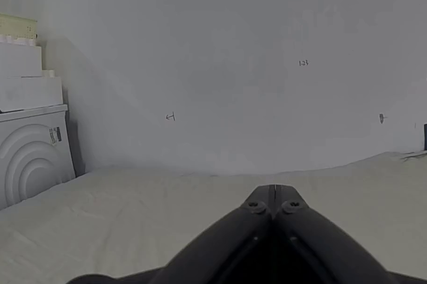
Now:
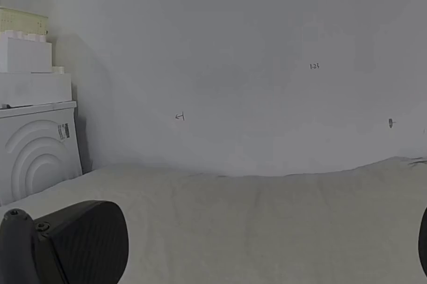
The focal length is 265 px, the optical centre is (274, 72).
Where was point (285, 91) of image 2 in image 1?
[274, 88]
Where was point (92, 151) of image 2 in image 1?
[85, 154]
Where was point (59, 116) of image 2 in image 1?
[50, 119]
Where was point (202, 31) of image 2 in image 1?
[190, 31]
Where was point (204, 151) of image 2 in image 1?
[195, 151]
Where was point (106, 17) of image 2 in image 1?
[95, 19]
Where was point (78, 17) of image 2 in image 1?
[67, 19]
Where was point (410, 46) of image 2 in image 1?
[399, 40]
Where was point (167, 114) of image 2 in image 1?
[157, 114]
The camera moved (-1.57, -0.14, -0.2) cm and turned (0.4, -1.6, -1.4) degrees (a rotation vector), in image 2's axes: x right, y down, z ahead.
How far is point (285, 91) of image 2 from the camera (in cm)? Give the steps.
In image 1: (274, 88)
Lens distortion: small
Corrected for the turn = (274, 88) rotated by (-0.4, 1.6, 1.4) degrees = (281, 90)
Shift in x = 281 − 285 = -4 px, too small to triangulate
Estimated depth ≈ 115.9 cm
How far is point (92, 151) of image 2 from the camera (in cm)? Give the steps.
In image 1: (85, 154)
Lens distortion: too large to triangulate
Estimated depth ≈ 123.3 cm
